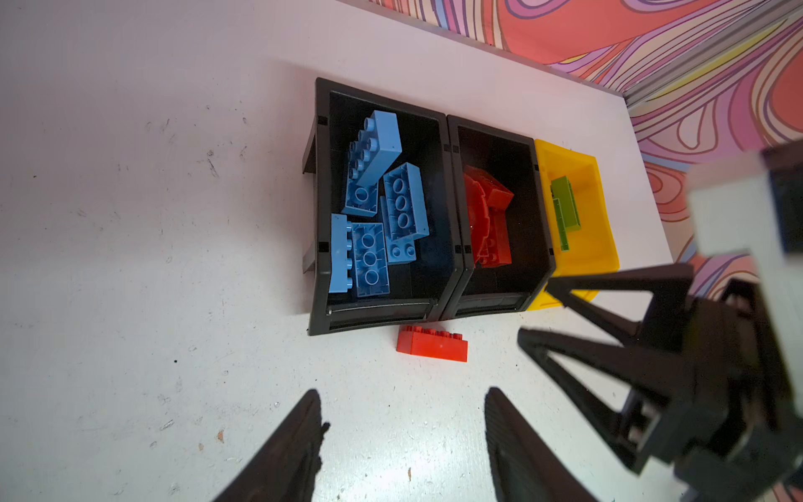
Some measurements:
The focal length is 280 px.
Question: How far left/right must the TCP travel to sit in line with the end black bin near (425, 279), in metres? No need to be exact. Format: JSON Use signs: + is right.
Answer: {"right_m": 0.02}

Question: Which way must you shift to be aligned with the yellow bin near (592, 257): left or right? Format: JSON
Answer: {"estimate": "right"}

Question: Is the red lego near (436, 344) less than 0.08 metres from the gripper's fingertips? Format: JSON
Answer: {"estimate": false}

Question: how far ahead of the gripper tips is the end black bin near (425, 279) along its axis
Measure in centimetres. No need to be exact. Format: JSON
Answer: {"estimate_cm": 17}

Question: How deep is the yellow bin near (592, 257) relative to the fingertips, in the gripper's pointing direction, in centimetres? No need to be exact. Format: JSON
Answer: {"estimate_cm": 27}

